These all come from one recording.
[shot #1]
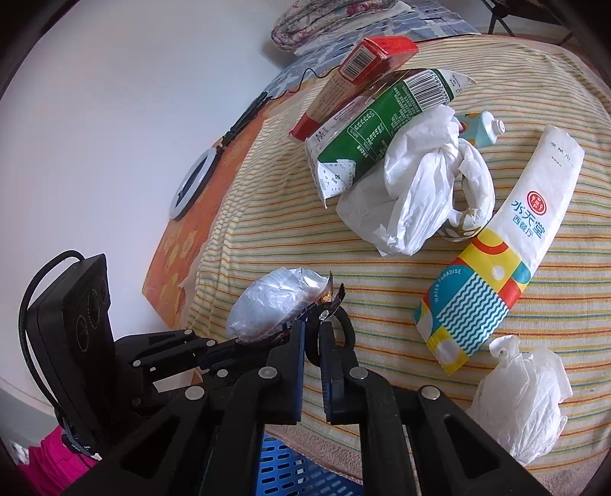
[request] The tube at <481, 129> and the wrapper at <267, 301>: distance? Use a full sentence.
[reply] From the tube at <481, 129> to the wrapper at <267, 301> it is 17.5 centimeters.
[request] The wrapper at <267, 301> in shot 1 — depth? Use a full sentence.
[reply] The depth of the wrapper at <267, 301> in shot 1 is 14.0 centimeters.
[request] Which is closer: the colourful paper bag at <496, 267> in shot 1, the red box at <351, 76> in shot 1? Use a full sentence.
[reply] Of the colourful paper bag at <496, 267> in shot 1 and the red box at <351, 76> in shot 1, the one in front from the camera's view is the colourful paper bag.
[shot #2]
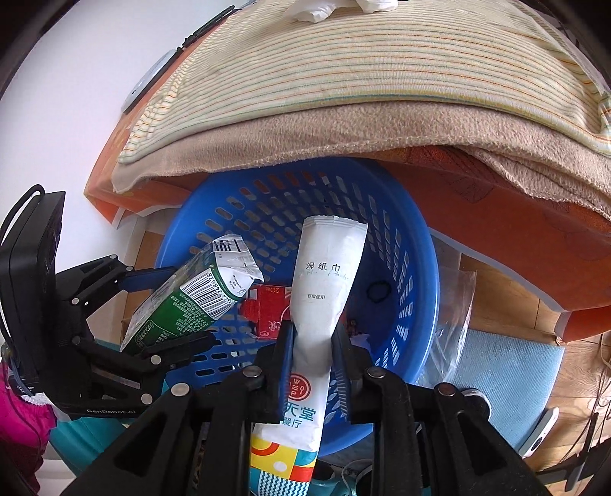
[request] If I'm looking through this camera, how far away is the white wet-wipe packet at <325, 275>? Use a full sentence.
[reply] The white wet-wipe packet at <325, 275> appears at a camera distance of 12.4 centimeters.
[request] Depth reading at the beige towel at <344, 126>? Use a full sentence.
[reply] The scene depth at the beige towel at <344, 126> is 9.0 centimeters.
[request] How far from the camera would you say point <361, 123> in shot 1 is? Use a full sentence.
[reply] In camera coordinates, point <361, 123> in shot 1 has a depth of 12.2 centimeters.
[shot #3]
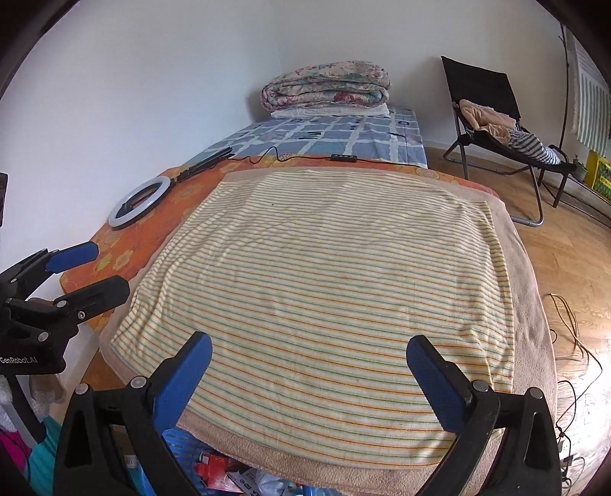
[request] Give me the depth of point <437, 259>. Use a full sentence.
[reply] The distance from the camera to point <437, 259> comes out to 28.9 centimeters.
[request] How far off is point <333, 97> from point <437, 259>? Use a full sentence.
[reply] Measured in 3D, the distance from point <437, 259> to point <333, 97> is 117.5 centimeters.
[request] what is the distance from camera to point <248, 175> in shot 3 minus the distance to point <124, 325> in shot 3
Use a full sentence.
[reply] Depth-wise, point <248, 175> in shot 3 exceeds point <124, 325> in shot 3 by 26.7 centimeters.
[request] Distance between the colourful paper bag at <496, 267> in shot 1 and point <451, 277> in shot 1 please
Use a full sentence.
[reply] Measured point to point, the colourful paper bag at <496, 267> in shot 1 and point <451, 277> in shot 1 are 2.5 centimeters apart.
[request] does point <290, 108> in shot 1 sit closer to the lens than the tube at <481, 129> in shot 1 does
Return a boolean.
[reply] False
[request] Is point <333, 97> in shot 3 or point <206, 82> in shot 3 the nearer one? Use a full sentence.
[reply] Of point <333, 97> in shot 3 and point <206, 82> in shot 3, the shallower in depth is point <206, 82> in shot 3.
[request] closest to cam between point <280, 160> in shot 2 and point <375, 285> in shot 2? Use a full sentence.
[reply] Between point <280, 160> in shot 2 and point <375, 285> in shot 2, the lens is nearest to point <280, 160> in shot 2.
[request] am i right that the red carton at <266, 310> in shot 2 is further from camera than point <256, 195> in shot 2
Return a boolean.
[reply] True
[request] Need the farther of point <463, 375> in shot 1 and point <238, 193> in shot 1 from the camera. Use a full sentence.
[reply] Given point <463, 375> in shot 1 and point <238, 193> in shot 1, the farther one from the lens is point <238, 193> in shot 1.
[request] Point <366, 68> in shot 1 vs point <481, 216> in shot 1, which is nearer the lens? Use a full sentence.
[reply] Between point <366, 68> in shot 1 and point <481, 216> in shot 1, the lens is nearest to point <481, 216> in shot 1.
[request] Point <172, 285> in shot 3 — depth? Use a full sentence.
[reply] From where the picture was taken, point <172, 285> in shot 3 is about 31.3 centimeters away.
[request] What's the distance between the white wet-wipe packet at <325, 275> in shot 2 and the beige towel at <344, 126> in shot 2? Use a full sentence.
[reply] Taking depth into account, the white wet-wipe packet at <325, 275> in shot 2 and the beige towel at <344, 126> in shot 2 are 7.5 centimeters apart.
